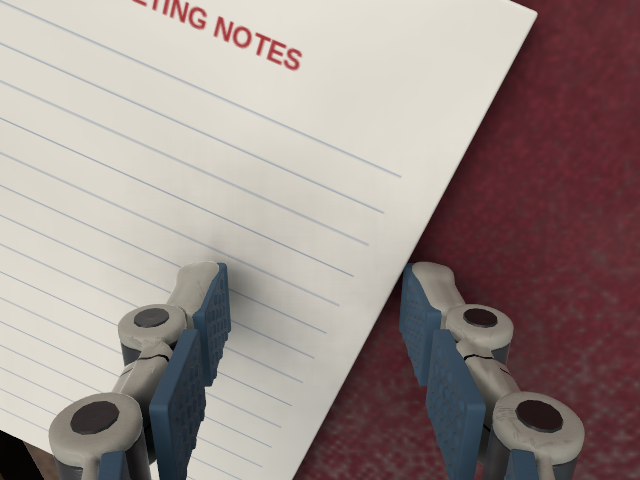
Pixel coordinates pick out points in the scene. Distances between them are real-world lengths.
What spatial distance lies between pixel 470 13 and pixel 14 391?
8.01 inches

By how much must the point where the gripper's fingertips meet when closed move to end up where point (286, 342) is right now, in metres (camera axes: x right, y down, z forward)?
(-0.009, 0.009, 0.026)

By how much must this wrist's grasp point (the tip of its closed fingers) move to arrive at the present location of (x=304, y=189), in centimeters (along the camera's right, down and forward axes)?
(-0.3, -3.7, 0.4)

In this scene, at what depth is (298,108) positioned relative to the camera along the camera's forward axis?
0.133 m

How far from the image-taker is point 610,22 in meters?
0.119

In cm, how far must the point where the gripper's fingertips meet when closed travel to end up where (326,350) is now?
2.6

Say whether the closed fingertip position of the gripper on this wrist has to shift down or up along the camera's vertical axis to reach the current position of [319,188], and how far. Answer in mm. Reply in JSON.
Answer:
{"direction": "up", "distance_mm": 37}

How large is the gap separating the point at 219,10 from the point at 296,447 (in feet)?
0.457

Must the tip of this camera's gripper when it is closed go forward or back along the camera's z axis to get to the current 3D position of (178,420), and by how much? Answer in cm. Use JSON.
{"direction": "back", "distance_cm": 3.9}

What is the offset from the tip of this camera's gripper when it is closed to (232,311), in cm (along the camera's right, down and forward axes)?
(-2.6, -0.1, 2.5)

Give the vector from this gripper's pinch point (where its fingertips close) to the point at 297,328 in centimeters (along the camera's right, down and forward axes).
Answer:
(-0.6, 0.4, 2.3)

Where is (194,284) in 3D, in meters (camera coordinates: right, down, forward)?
(-0.032, 0.011, 0.135)

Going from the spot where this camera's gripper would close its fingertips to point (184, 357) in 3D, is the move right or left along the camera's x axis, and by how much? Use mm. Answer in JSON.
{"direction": "left", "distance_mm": 27}

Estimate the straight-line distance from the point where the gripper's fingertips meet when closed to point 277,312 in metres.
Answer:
0.025

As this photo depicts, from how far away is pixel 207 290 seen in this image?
0.438ft

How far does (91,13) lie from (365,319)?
4.37 inches

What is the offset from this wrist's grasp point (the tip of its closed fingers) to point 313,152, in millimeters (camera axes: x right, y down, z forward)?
(-1, -46, -1)

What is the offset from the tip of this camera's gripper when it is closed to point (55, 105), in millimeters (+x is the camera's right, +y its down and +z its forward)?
(-74, -61, 10)

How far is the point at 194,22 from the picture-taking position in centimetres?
13.0

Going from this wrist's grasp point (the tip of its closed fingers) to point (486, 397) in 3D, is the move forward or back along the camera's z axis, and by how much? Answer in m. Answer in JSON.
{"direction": "back", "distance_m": 0.034}
